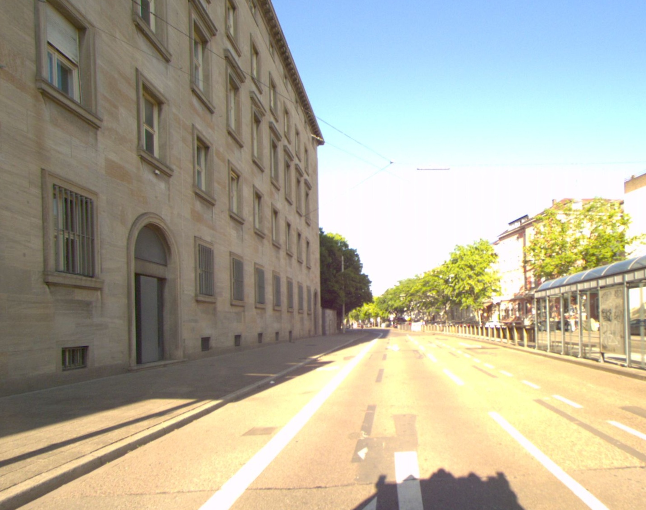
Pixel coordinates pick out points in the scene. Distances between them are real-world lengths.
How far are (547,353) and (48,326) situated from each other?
16.0 meters

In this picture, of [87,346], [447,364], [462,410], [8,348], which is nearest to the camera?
[462,410]

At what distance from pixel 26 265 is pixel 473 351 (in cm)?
1655

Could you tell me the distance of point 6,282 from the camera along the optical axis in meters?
9.05

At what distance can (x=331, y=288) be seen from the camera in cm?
5113

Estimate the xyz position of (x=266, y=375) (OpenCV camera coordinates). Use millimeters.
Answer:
(-1696, 3755, 12822)

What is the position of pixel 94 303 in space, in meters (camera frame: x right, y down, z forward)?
(-5.54, 1.29, 11.27)

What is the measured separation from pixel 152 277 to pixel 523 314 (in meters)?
53.2

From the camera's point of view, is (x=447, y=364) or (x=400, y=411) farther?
(x=447, y=364)

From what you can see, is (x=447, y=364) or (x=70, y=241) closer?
(x=70, y=241)

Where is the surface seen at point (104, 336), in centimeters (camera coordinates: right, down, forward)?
(-546, 217, 1142)

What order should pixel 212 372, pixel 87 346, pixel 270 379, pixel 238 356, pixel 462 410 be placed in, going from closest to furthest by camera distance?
pixel 462 410 < pixel 87 346 < pixel 270 379 < pixel 212 372 < pixel 238 356

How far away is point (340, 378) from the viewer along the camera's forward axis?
464 inches

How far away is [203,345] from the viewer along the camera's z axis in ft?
55.3

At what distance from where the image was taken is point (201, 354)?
16.3 metres

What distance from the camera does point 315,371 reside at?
14.0m

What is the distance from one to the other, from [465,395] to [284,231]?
22310 millimetres

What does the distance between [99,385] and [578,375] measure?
40.6 feet

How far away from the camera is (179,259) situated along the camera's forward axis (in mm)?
15348

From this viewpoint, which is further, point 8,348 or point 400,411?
point 8,348

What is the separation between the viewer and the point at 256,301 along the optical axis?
22.9 m

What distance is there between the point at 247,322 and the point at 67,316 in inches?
444

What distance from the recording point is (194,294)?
16339 mm
